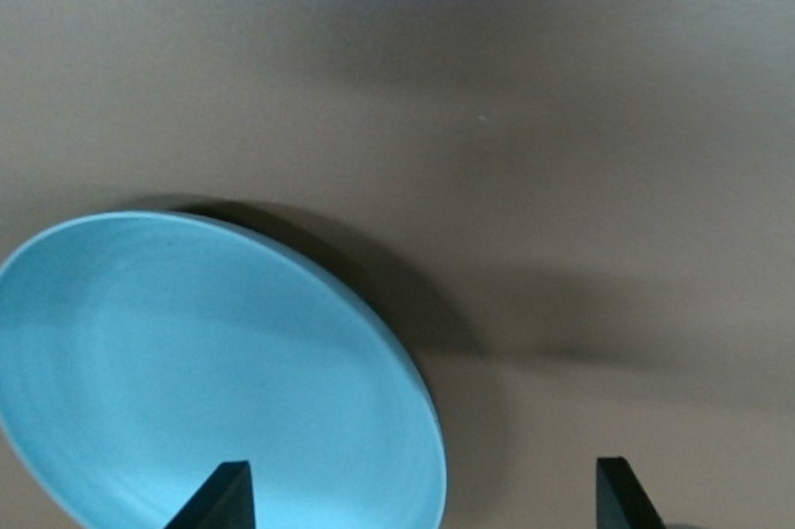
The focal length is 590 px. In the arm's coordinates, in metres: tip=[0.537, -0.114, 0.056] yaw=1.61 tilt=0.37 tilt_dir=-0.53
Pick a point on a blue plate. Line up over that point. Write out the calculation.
Blue plate: pixel (162, 348)
Spot straight below the gripper: (470, 341)
Error right in the image ≈ -0.133 m
Error up in the image ≈ -0.016 m
Image right, in the arm's axes = (cos(yaw), sin(yaw)) = (cos(1.61), sin(1.61)) = (-0.039, 0.999)
Image up, in the arm's axes = (-sin(yaw), cos(yaw)) = (-0.999, -0.039)
Move = error right × image right + error up × image up = -0.133 × (-0.039, 0.999) + (-0.016) × (-0.999, -0.039) = (0.021, -0.132) m
Goal = tip + move = (0.537, -0.114) + (0.021, -0.132) = (0.558, -0.246) m
Length of the move = √(0.021² + (-0.132)²) = 0.134 m
Lined up already (within 0.02 m)? 0.134 ≥ 0.02, so no
